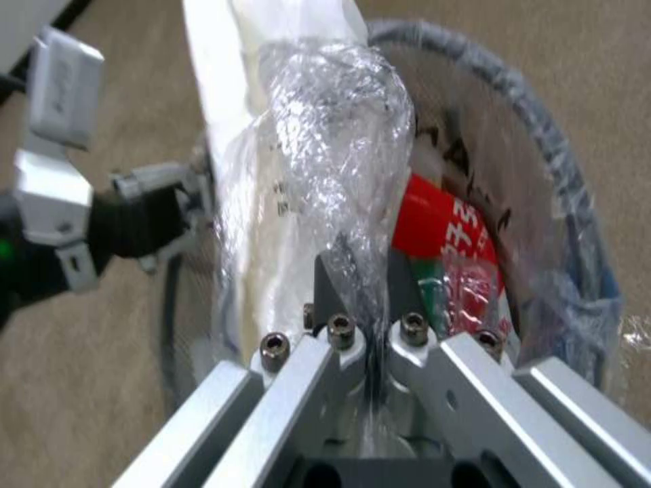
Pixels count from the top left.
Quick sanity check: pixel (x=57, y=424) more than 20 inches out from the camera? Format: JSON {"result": true}
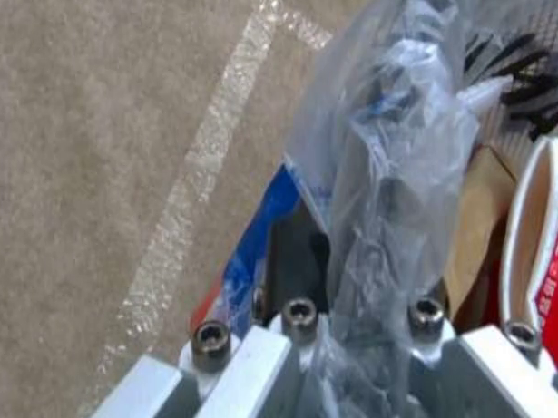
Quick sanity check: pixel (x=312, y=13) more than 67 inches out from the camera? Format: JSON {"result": false}
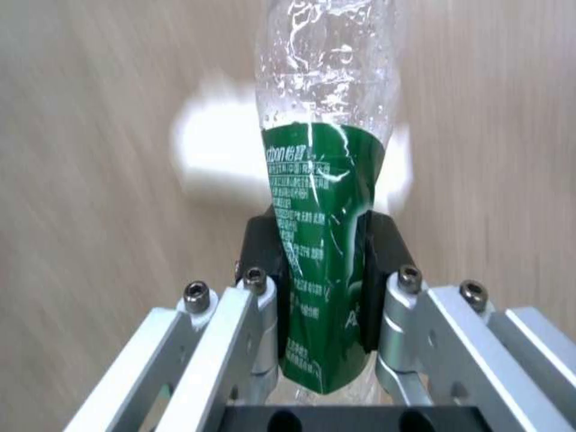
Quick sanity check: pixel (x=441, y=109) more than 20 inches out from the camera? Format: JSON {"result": false}
